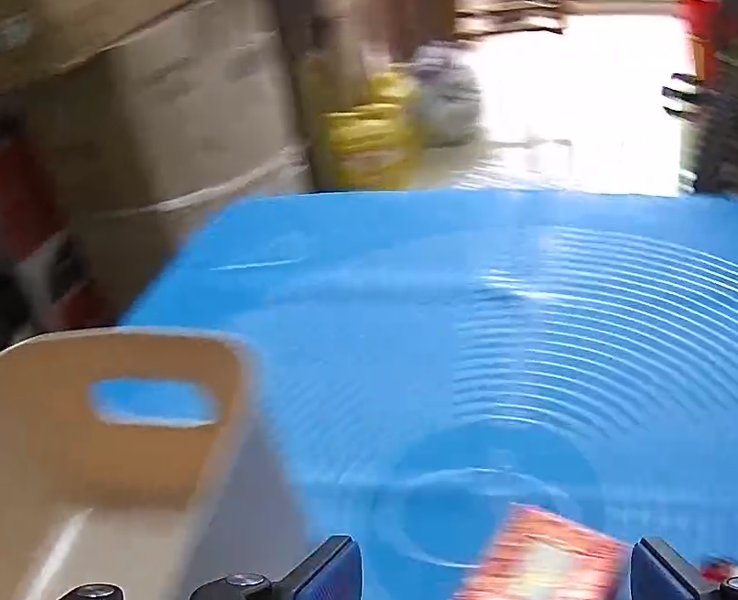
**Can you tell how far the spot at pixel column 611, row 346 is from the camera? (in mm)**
408 mm

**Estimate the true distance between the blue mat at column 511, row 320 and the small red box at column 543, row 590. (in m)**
0.23 m

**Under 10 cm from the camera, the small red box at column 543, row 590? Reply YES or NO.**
NO

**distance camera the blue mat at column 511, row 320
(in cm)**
45 cm

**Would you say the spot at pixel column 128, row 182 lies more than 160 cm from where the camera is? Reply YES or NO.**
NO

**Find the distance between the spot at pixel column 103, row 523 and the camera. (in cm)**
38 cm

